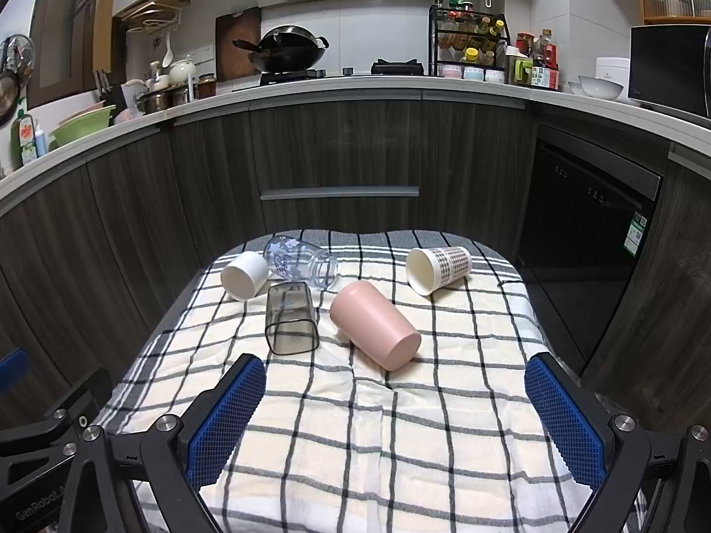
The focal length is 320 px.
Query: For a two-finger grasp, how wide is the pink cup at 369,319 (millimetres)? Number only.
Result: 66
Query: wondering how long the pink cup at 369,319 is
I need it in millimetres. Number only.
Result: 120
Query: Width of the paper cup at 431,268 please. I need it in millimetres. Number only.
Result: 60
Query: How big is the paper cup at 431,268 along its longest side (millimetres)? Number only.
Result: 106
